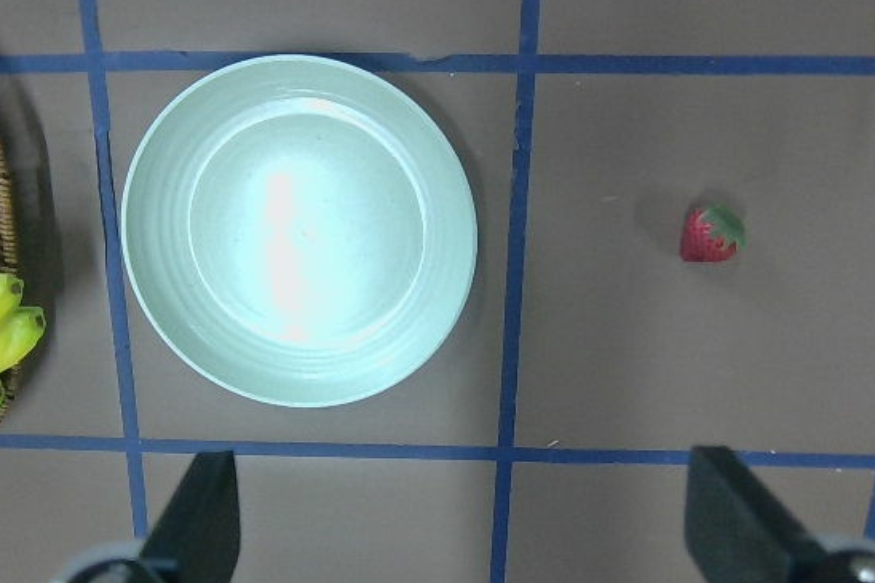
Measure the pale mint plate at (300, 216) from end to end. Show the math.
Real size ≈ 19.6 cm
Endpoints: (122, 231), (476, 231)
Size in pixels = 476 − 122 = 354 px
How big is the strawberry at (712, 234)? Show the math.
Real size ≈ 3.2 cm
Endpoints: (712, 205), (712, 261)
Size in pixels = 261 − 205 = 56 px
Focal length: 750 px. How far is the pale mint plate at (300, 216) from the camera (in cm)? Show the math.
Distance from the camera = focal length × real size / size in pixels = 750 × 19.6 / 354 = 41.5 cm
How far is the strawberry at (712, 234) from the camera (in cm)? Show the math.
Distance from the camera = focal length × real size / size in pixels = 750 × 3.2 / 56 = 42.9 cm
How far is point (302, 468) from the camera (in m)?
0.479
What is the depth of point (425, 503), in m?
0.483
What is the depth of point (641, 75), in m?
0.404
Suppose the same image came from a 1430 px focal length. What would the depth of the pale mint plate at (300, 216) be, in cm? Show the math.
Distance from the camera = focal length × real size / size in pixels = 1430 × 19.6 / 354 = 79.2 cm
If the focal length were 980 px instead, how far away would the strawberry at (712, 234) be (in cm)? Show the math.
Distance from the camera = focal length × real size / size in pixels = 980 × 3.2 / 56 = 56.0 cm
